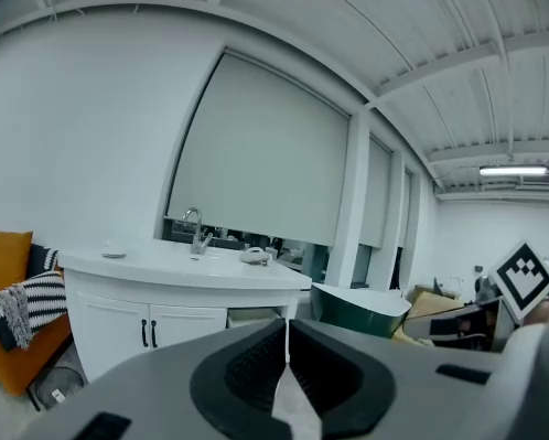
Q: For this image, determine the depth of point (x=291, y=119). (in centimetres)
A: 154.4 centimetres
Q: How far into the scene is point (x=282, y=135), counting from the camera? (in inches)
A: 59.1 inches
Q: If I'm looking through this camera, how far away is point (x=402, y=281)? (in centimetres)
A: 236.9 centimetres
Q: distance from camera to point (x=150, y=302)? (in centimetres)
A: 48.8 centimetres
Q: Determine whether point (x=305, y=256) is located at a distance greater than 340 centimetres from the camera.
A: No
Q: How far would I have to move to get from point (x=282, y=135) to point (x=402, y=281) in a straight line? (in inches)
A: 119.6 inches
